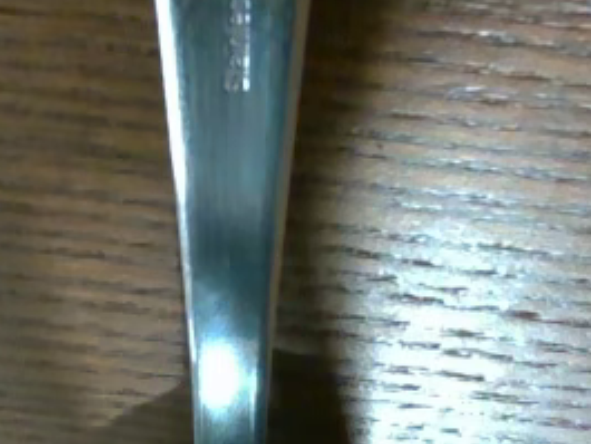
### What's the range from the camera to the spot at (277, 402)?
8.2 cm

### What's the range from the camera to the spot at (105, 425)?
8.2 cm

### What's the range from the camera to the spot at (257, 85)?
6.1 cm

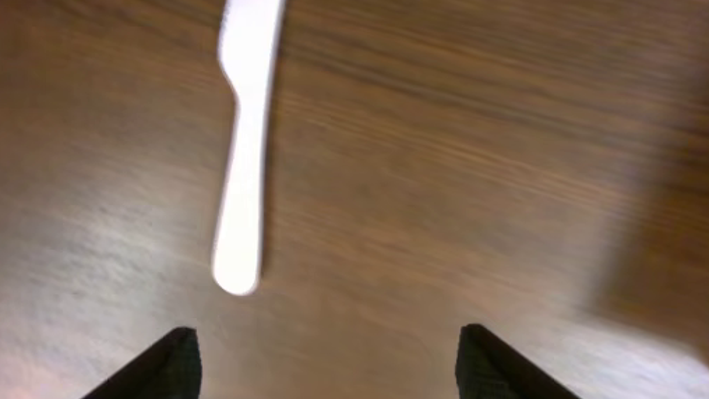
### What's the range from the camera to the spot at (81, 236)?
22.6 cm

### What's the range from the camera to the spot at (102, 2)?
18.0 cm

### What's the range from the camera to the spot at (465, 182)?
18.8 cm

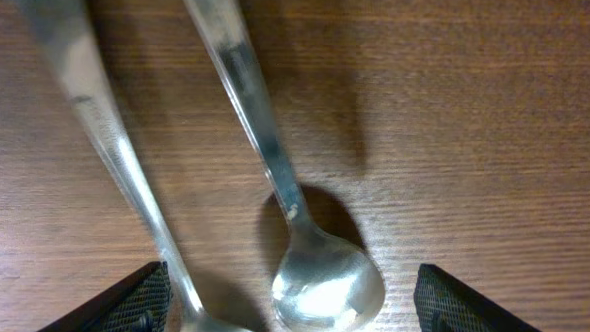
### What's the range from the camera to the spot at (301, 132)?
11.2 cm

### What's the range from the camera to the spot at (114, 77)?
10.0 cm

### What's the range from the camera to the spot at (431, 273)?
8.6 cm

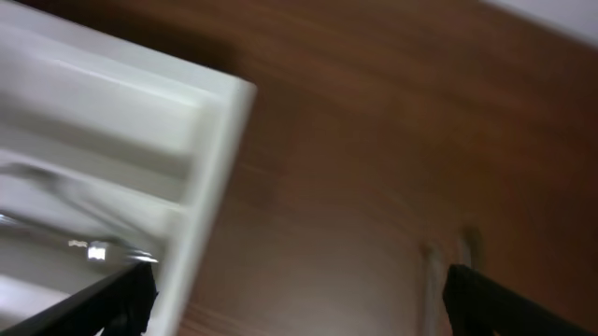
### What's the range from the camera to the spot at (358, 133)?
30.9 cm

### What's the range from the camera to the spot at (44, 58)?
29.5 cm

### What's the range from the camera to the spot at (124, 84)?
29.9 cm

